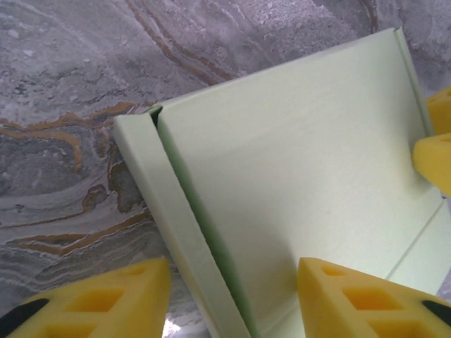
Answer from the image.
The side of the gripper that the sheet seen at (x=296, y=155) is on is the right.
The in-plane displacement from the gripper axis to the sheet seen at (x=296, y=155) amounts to 2.2 centimetres to the right and 3.5 centimetres up.
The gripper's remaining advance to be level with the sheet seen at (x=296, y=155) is 2.0 centimetres.
